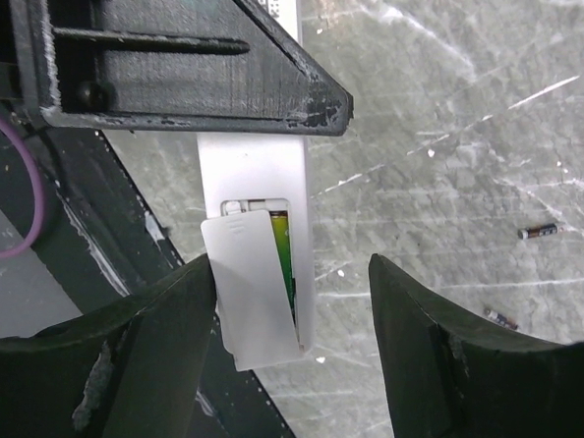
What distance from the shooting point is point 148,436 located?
0.088 metres

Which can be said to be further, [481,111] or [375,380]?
[375,380]

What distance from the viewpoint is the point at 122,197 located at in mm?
359

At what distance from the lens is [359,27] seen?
0.309 meters

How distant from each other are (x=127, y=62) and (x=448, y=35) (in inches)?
11.24

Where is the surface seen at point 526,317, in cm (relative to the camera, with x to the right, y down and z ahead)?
(25.0, 10.6, 40.2)

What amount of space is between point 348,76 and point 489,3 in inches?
4.94

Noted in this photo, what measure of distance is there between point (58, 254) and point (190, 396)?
32.3 centimetres

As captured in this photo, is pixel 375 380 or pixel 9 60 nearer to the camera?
pixel 9 60

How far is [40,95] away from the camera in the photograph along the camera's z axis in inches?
4.01

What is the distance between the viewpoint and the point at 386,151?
1.127 feet

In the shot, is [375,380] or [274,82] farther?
[375,380]

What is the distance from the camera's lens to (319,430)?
45.6 cm

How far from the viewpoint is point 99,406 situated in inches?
2.66

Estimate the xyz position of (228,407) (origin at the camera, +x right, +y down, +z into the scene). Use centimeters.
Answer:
(-7.2, 21.3, 44.2)

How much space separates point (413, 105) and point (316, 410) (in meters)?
0.349

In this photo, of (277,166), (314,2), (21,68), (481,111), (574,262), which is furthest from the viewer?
(574,262)

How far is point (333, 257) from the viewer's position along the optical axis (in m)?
0.380

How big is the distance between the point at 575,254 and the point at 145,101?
0.427 metres

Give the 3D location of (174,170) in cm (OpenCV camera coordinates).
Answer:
(-10.5, -4.4, 35.1)

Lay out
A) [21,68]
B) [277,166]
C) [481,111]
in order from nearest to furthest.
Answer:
1. [21,68]
2. [277,166]
3. [481,111]

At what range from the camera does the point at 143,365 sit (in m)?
0.084

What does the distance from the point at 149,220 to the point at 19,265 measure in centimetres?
13.8
